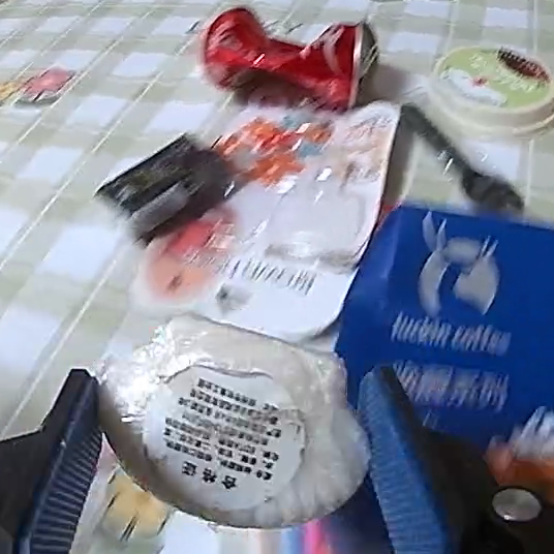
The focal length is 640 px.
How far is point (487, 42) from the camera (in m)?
0.43
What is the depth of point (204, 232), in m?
0.32
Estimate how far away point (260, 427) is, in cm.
10.8
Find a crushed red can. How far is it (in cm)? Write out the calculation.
Pixel: (245, 58)
Opposite edges: (203, 47), (371, 69)
Apparent size = √((371 − 203)² + (69 − 47)²) = 169 px
Actual size ≈ 10.1 cm
Depth = focal length × actual size / apparent size = 640 × 10.1 / 169 = 38.2 cm
